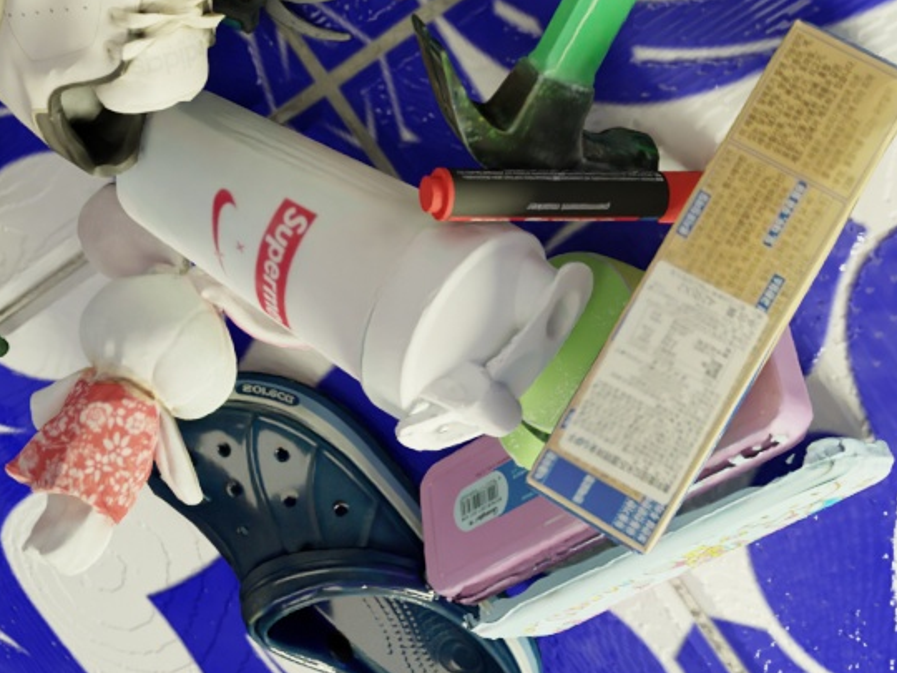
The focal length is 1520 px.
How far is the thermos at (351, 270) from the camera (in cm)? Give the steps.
Opposite edges: (141, 143), (538, 375)
Real span across the line of sight ≈ 20.3 cm
Span in pixels = sqrt((538 - 141)^2 + (375 - 143)^2) = 460 px
Depth = focal length * real span / span in pixels = 1520 * 20.3 / 460 = 67.1 cm
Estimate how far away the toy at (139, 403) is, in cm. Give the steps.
Opposite edges: (206, 274), (25, 549)
Real span across the line of sight ≈ 16.0 cm
Span in pixels = sqrt((206 - 25)^2 + (549 - 274)^2) = 329 px
Depth = focal length * real span / span in pixels = 1520 * 16.0 / 329 = 73.9 cm
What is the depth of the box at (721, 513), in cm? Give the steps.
Opposite edges: (428, 579), (811, 400)
Real span across the line of sight ≈ 19.7 cm
Span in pixels = sqrt((811 - 428)^2 + (579 - 400)^2) = 423 px
Depth = focal length * real span / span in pixels = 1520 * 19.7 / 423 = 70.8 cm
